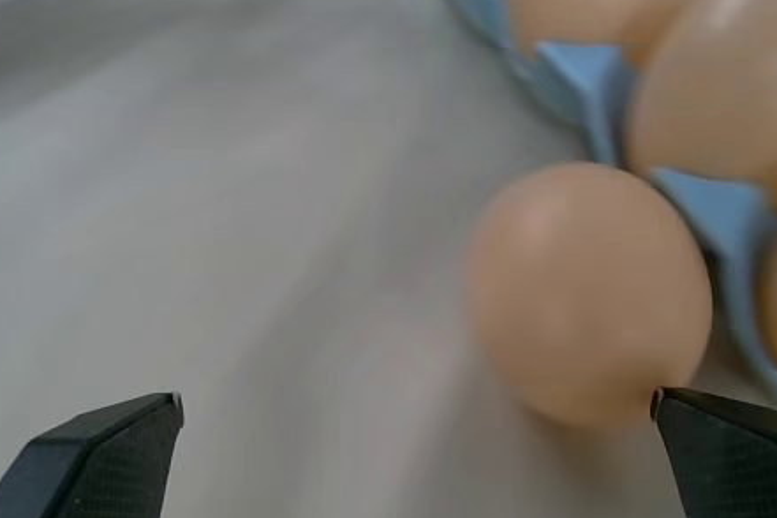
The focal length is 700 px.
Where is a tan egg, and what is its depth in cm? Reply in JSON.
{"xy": [585, 277], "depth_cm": 10.5}
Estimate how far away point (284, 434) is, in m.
0.137
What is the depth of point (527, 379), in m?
0.112
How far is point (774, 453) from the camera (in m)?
0.072
